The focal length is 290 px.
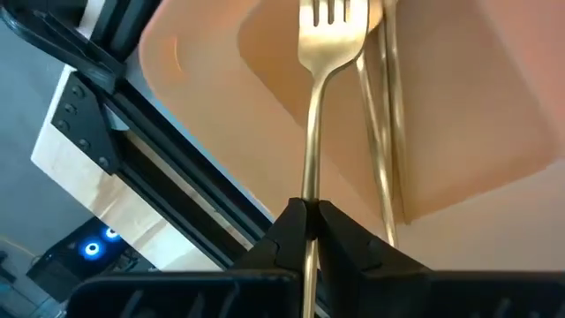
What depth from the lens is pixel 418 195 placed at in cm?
18.2

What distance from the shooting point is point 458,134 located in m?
0.156

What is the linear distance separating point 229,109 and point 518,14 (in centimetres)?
15.6

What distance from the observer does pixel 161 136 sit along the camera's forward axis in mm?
203

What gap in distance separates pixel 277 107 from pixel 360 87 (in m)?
0.052

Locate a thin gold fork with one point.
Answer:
(314,105)

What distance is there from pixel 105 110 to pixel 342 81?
167 mm

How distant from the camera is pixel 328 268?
8.1 cm

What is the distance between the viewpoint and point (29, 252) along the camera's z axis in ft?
7.372

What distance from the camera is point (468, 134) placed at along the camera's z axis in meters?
0.154

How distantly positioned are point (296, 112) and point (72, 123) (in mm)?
172

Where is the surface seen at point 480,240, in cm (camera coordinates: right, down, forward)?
(12.8, 5.2, 18.5)

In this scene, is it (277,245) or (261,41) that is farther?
(261,41)

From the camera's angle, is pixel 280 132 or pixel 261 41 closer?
pixel 261 41

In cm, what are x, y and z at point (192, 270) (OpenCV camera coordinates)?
(-10.1, 11.8, 30.8)

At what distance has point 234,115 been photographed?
0.190m

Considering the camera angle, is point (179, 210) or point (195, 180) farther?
point (179, 210)

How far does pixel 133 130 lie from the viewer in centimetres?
20.4
